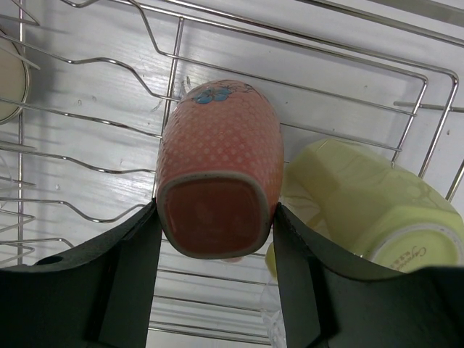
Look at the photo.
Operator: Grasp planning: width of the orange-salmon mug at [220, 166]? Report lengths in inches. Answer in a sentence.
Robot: The orange-salmon mug at [220, 166] is approximately 2.5 inches in width.
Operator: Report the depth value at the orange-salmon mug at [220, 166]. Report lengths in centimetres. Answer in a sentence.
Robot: The camera is separated from the orange-salmon mug at [220, 166] by 12.4 centimetres.
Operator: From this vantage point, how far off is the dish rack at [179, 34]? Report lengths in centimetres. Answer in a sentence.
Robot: The dish rack at [179, 34] has a depth from the camera of 22.4 centimetres.
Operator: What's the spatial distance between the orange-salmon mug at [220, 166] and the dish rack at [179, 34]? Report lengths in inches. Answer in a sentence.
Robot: The direct distance between the orange-salmon mug at [220, 166] and the dish rack at [179, 34] works out to 6.0 inches.
